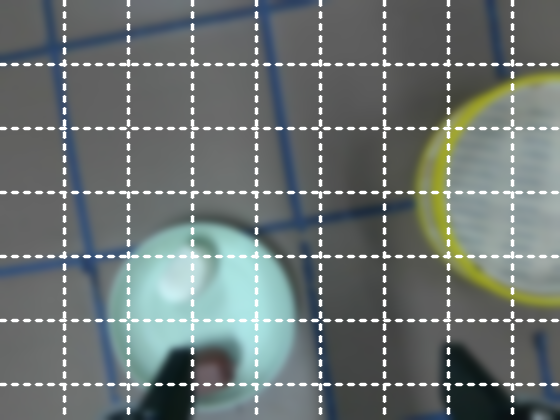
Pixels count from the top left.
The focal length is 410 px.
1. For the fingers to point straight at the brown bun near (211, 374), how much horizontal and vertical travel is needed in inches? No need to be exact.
left 3 in and down 5 in
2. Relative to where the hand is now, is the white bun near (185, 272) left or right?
left
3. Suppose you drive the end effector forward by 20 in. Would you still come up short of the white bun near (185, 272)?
nope
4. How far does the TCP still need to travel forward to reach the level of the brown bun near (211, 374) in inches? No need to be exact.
10 in
